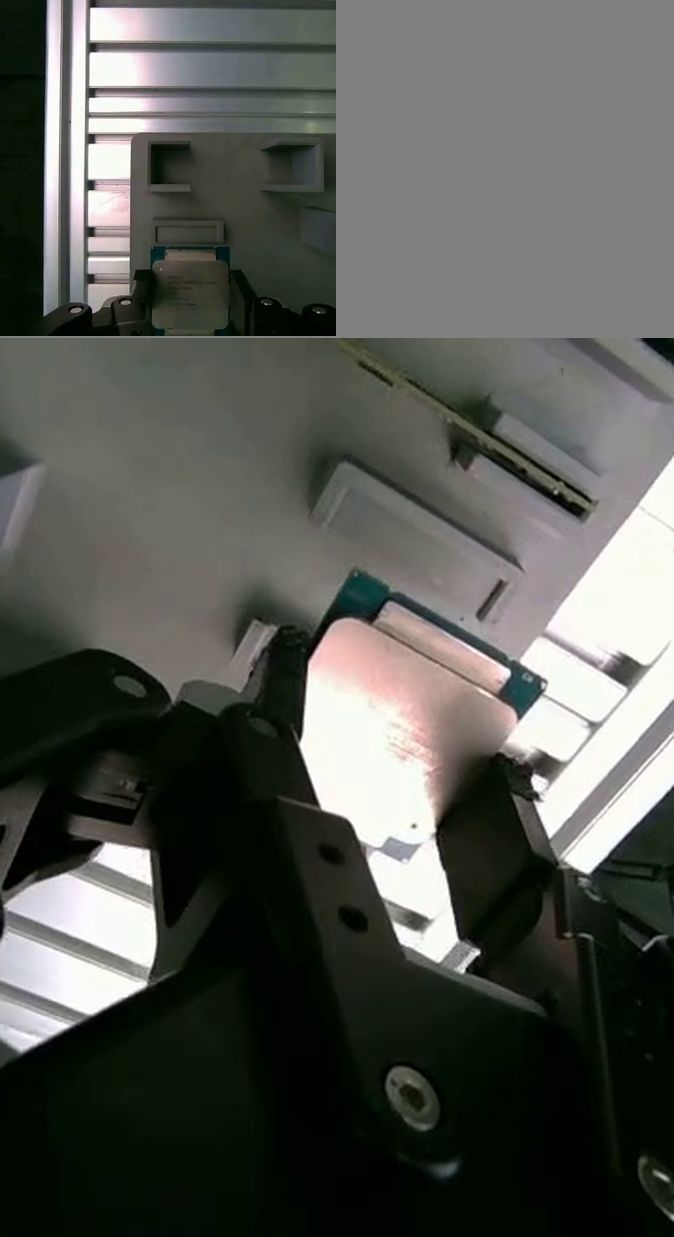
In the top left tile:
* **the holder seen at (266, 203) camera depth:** 231 millimeters
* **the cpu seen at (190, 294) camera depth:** 150 millimeters
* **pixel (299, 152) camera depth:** 218 millimeters
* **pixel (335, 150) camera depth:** 233 millimeters
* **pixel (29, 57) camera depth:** 1102 millimeters
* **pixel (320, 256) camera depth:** 229 millimeters
